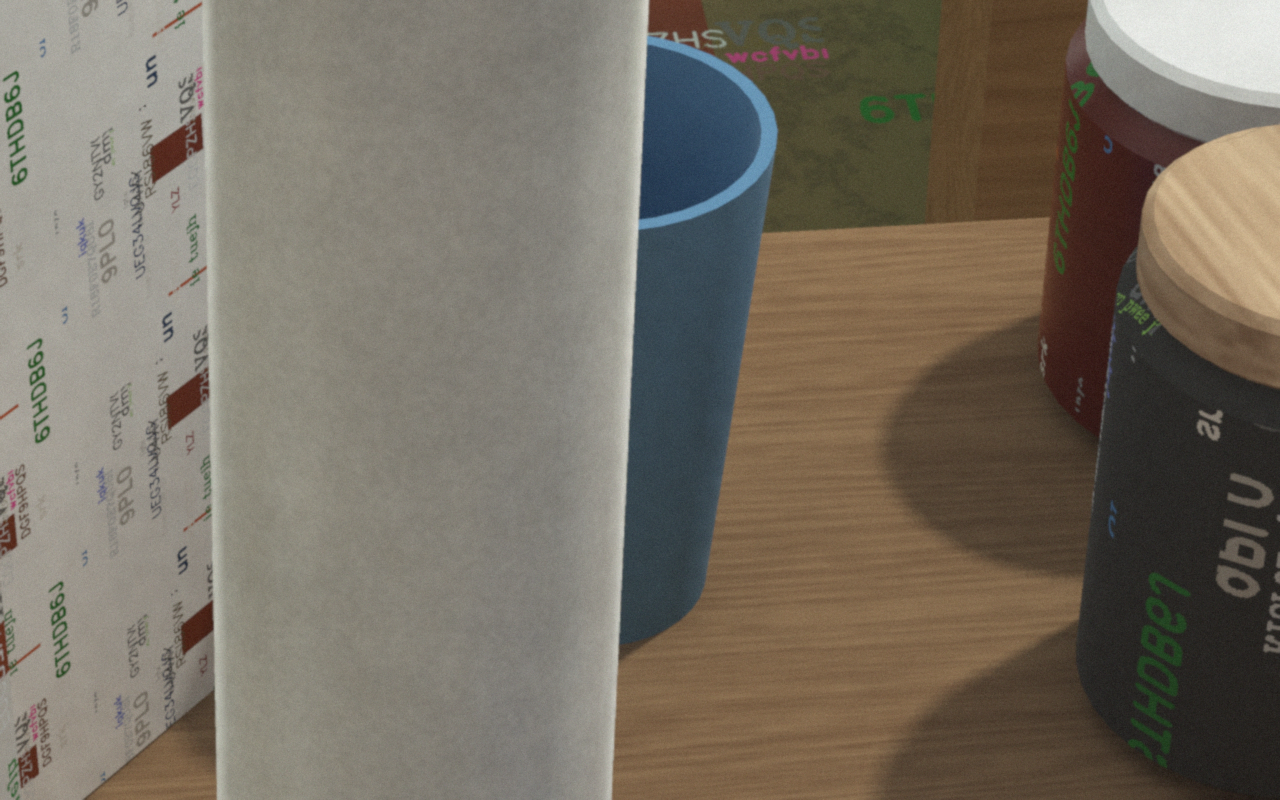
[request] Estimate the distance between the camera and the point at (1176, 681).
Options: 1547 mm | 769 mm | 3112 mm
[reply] 769 mm
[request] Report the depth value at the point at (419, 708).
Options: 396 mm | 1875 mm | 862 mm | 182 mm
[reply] 396 mm
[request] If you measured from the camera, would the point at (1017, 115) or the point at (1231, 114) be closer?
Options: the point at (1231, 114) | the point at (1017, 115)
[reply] the point at (1231, 114)
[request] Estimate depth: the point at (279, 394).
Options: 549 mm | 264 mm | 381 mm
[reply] 381 mm
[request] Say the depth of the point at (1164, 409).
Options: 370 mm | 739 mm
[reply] 739 mm
